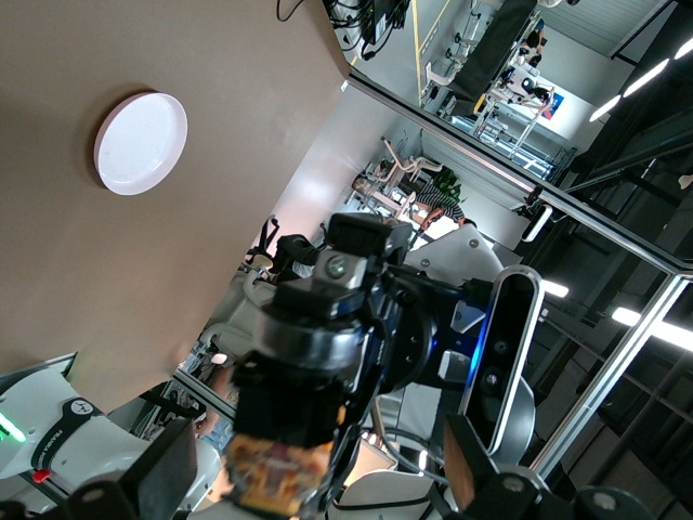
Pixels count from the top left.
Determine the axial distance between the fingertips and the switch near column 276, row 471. approx. 0.042 m
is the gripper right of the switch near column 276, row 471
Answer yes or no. yes
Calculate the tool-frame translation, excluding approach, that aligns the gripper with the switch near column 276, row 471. left 0.027 m, then down 0.046 m
